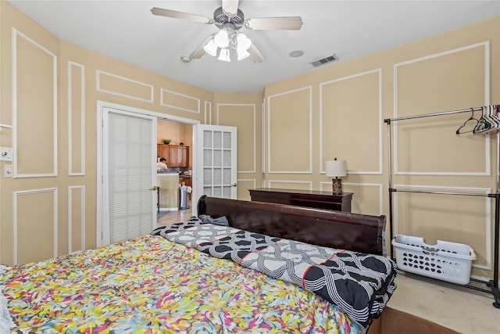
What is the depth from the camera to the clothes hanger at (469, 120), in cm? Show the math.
Opposite edges: (473, 108), (456, 135)
Real size across the view ≈ 33.3 cm
Size in the image = √((473 - 456)² + (135 - 108)²) = 32 px
Focal length ≈ 240 px
Distance = focal length × real size / size in the image = 240 × 33.3 / 32 = 249.7 cm
